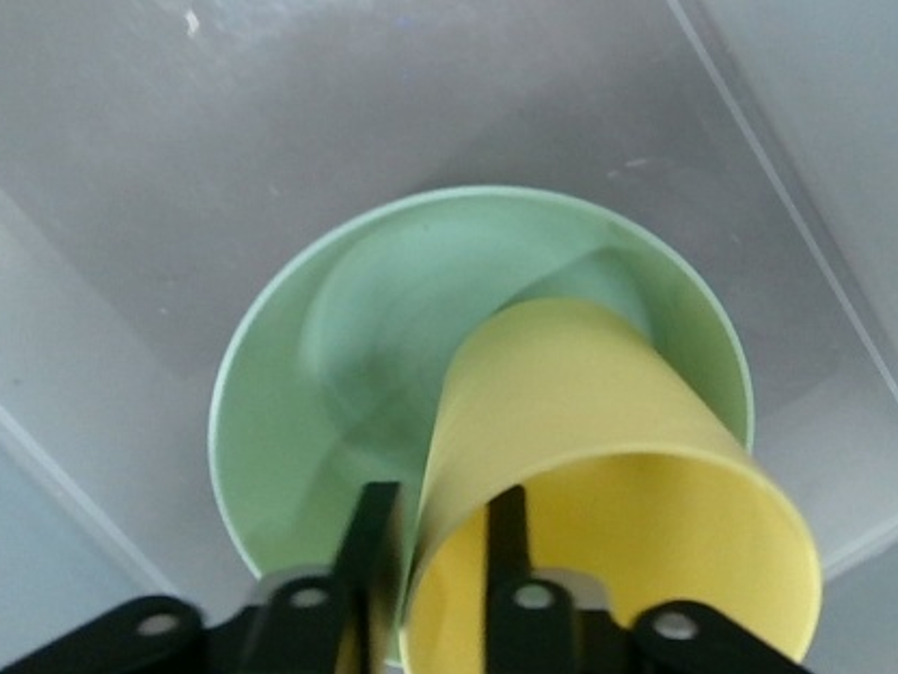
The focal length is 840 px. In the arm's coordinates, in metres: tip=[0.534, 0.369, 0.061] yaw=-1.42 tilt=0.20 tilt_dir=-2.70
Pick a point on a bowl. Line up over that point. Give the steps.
Bowl: pixel (342, 361)
Where the gripper would land: (444, 427)
Offset right in the image ≈ -0.028 m
Offset up in the image ≈ 0.005 m
Image right, in the arm's axes = (cos(yaw), sin(yaw)) = (cos(-1.42), sin(-1.42)) = (0.150, -0.989)
Image up, in the arm's axes = (-sin(yaw), cos(yaw)) = (0.989, 0.150)
Move = offset right · image right + offset up · image up = -0.028 · (0.150, -0.989) + 0.005 · (0.989, 0.150) = (0.001, 0.028) m
New position = tip + move = (0.534, 0.369) + (0.001, 0.028) = (0.535, 0.397) m
Length of the move = √(0.001² + 0.028²) = 0.028 m
Lined up to begin with (within 0.02 m)? 0.028 ≥ 0.02, so no
